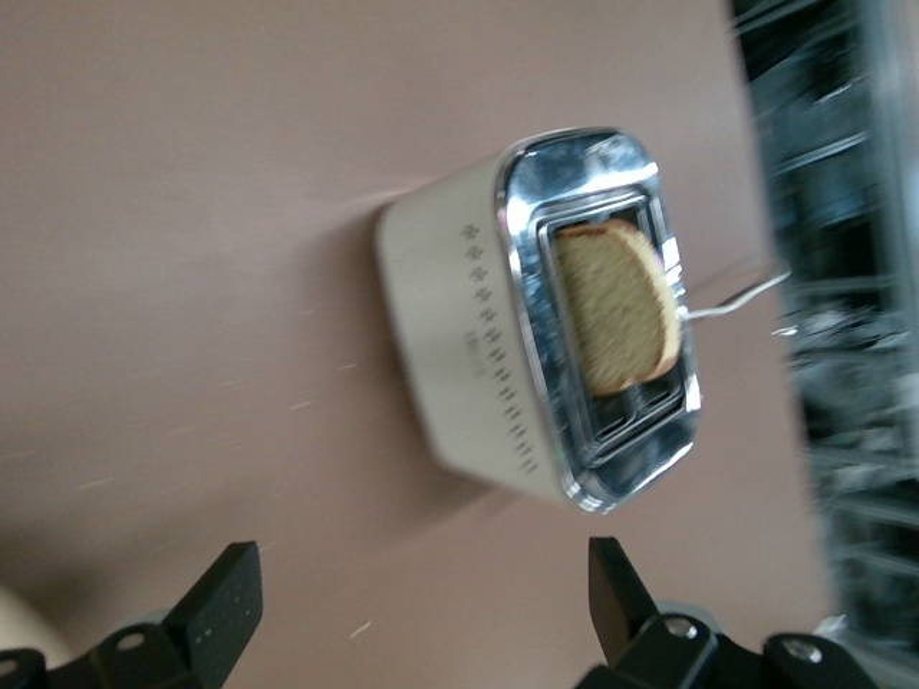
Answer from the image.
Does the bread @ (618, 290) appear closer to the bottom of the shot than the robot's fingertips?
No.
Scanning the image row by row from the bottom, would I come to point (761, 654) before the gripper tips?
Yes.
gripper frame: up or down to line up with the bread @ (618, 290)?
You'd move up.
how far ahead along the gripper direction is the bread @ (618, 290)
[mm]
The bread @ (618, 290): 174 mm.
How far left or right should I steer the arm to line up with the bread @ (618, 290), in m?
Roughly 0.104 m to the right.
